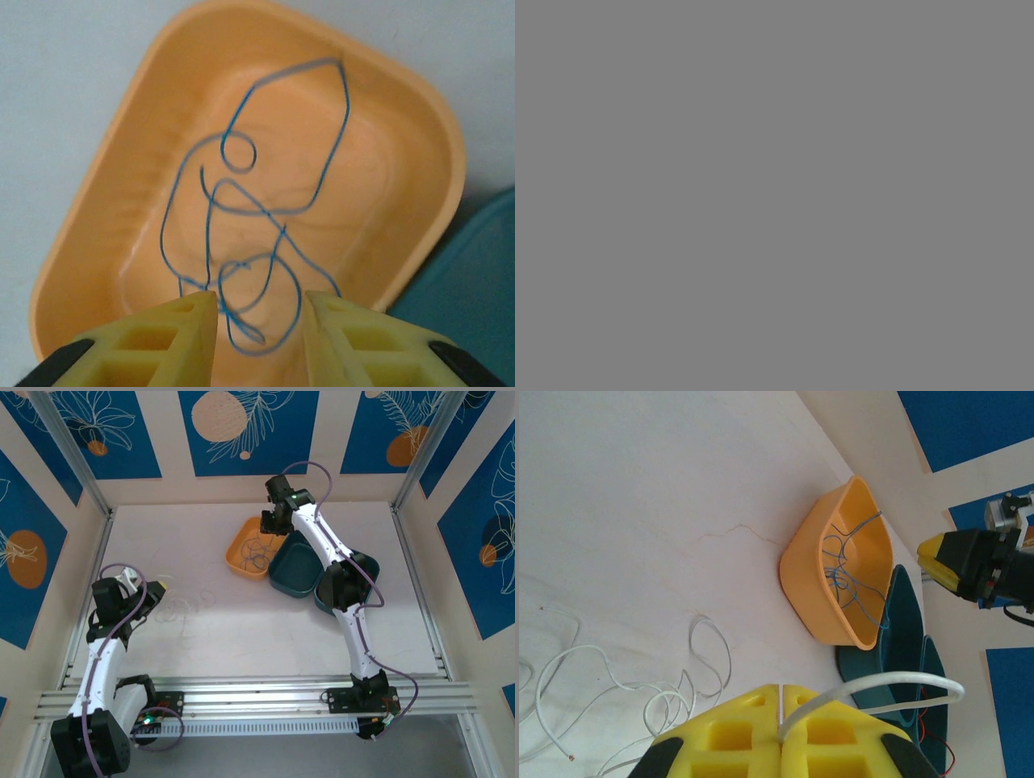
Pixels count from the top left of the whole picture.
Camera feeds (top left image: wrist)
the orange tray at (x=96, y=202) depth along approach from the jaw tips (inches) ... 4
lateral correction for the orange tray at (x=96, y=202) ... left
